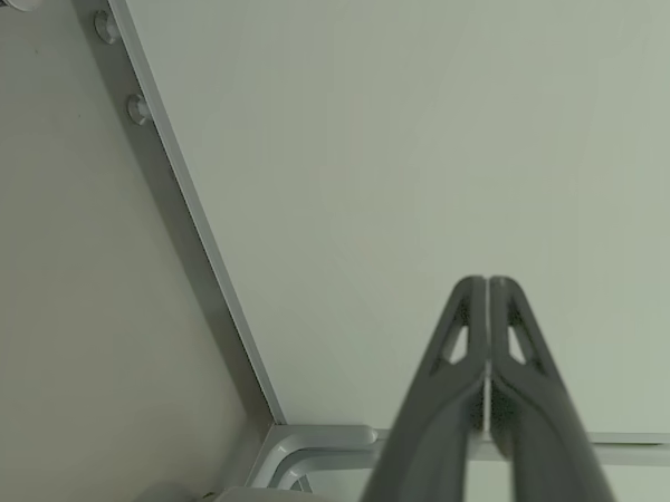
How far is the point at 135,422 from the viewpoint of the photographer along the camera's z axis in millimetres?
778

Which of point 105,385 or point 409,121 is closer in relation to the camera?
point 409,121

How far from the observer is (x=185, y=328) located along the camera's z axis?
88.2cm

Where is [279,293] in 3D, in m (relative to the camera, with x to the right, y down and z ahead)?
(-0.073, 0.061, 0.821)

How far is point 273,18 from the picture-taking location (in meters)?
0.610

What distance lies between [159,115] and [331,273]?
282 millimetres

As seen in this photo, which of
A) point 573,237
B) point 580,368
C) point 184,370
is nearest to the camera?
point 573,237

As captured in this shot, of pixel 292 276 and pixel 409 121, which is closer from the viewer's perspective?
pixel 409 121

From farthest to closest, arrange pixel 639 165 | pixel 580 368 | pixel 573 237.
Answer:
pixel 580 368, pixel 573 237, pixel 639 165

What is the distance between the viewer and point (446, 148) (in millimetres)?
624

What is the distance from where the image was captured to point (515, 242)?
2.161 feet

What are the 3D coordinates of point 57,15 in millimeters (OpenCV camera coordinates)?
(-293, -256, 676)

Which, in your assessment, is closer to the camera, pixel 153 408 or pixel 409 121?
pixel 409 121

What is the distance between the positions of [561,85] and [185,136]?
0.448 metres

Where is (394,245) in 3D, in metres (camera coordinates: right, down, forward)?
(0.079, -0.007, 0.718)

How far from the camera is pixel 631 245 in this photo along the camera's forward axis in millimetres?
603

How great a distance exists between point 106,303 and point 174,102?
25.6 cm

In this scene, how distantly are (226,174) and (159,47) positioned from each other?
15.8cm

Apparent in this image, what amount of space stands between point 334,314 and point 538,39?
1.524ft

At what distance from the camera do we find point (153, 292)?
0.820m

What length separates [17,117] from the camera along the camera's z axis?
63.1cm

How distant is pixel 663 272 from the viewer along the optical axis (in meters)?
0.607

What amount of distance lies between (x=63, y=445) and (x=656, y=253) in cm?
71.2
